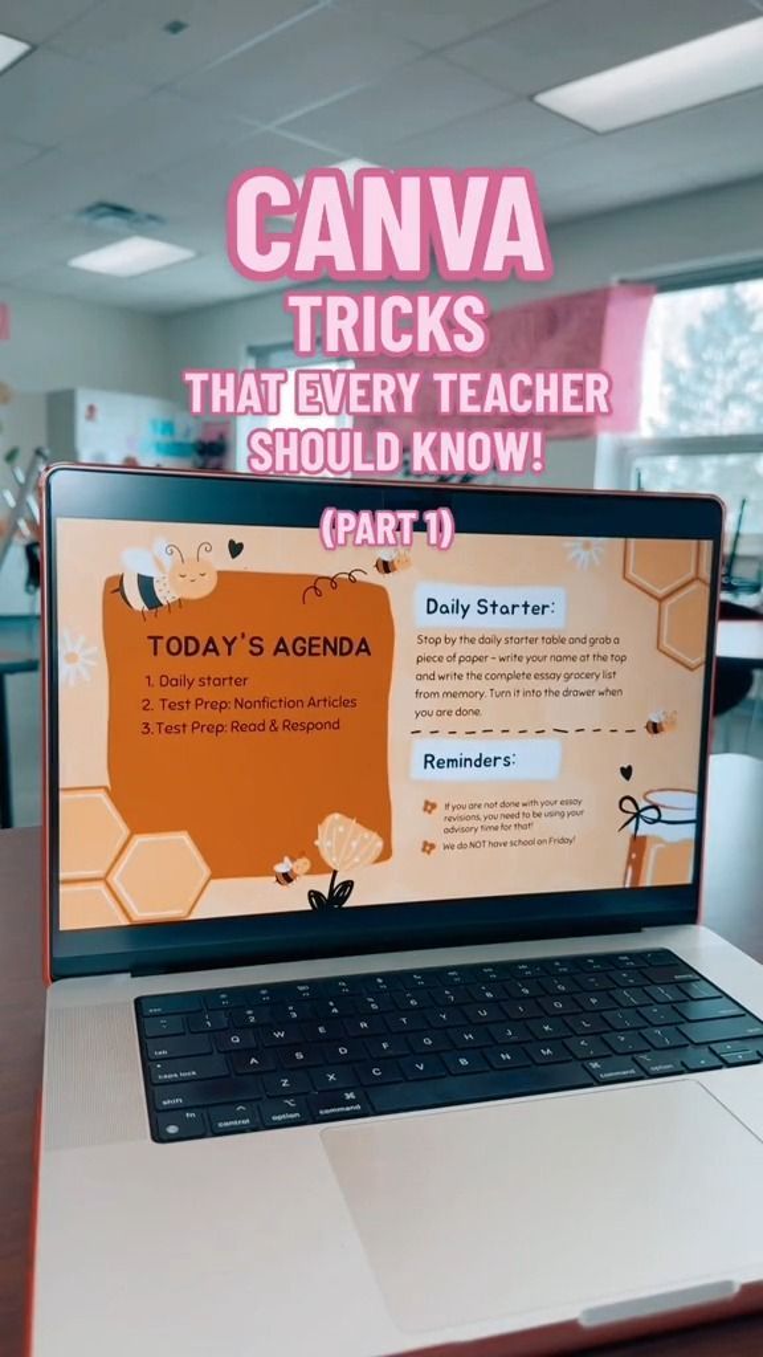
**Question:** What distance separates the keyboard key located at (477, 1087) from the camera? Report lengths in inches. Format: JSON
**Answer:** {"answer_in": 24.4}

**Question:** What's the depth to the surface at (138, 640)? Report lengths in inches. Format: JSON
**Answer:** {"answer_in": 27.7}

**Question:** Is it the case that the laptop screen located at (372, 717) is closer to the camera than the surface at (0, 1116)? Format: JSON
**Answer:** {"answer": false}

